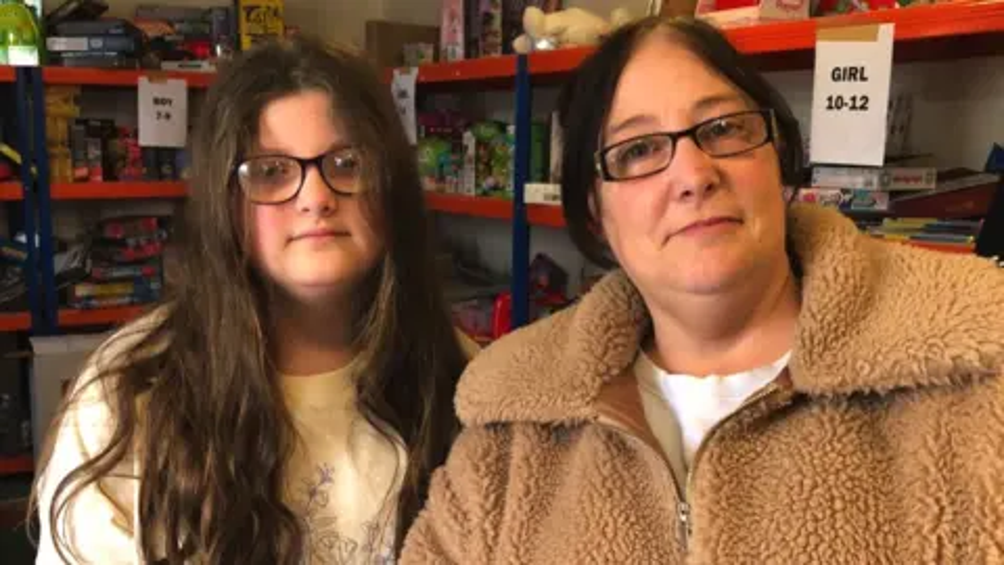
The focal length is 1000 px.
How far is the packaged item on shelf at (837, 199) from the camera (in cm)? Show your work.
Opposite edges: (797, 197), (889, 201)
Actual span ≈ 16.6 cm
Span in pixels = √((889 - 797)² + (201 - 197)²) = 92 px
Depth = focal length · actual span / span in pixels = 1000 · 16.6 / 92 = 180.4 cm
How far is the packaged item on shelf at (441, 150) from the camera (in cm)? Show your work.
Opposite edges: (444, 109), (436, 190)
Actual span ≈ 24.7 cm
Span in pixels = √((444 - 436)² + (190 - 109)²) = 81 px
Depth = focal length · actual span / span in pixels = 1000 · 24.7 / 81 = 304.9 cm
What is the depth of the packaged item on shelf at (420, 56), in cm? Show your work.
Opposite edges: (402, 54), (434, 54)
Actual span ≈ 10.7 cm
Span in pixels = 434 - 402 = 32 px
Depth = focal length · actual span / span in pixels = 1000 · 10.7 / 32 = 334.4 cm
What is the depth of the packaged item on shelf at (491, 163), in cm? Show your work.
Opposite edges: (487, 120), (487, 196)
Actual span ≈ 21.3 cm
Span in pixels = 196 - 120 = 76 px
Depth = focal length · actual span / span in pixels = 1000 · 21.3 / 76 = 280.3 cm
